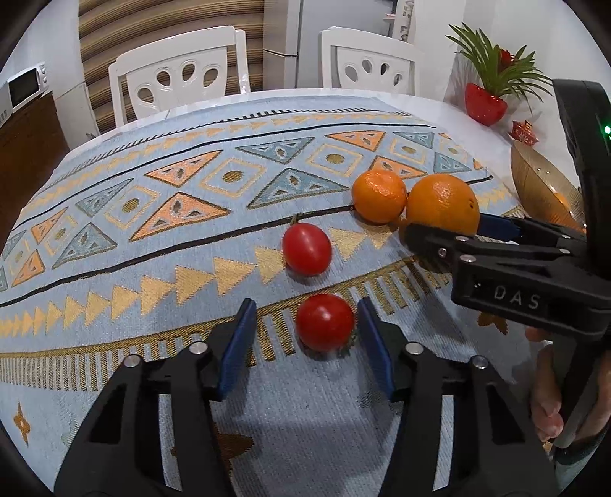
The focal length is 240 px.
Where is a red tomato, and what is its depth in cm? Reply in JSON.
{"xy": [323, 320], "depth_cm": 10.1}
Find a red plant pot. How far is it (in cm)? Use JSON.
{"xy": [484, 108], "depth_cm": 46.1}
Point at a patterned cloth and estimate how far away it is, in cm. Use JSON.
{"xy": [143, 244], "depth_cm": 14.4}
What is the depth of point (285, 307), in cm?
12.7
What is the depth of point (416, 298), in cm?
13.5
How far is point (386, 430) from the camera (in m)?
0.086
